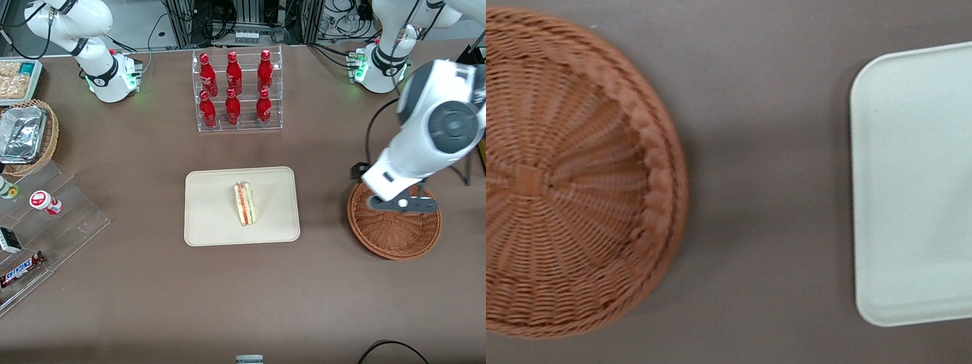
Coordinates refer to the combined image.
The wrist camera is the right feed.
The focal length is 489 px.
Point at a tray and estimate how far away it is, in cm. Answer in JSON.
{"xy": [914, 168], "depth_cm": 44.9}
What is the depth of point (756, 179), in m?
0.461
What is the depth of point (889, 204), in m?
0.461
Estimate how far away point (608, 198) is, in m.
0.460
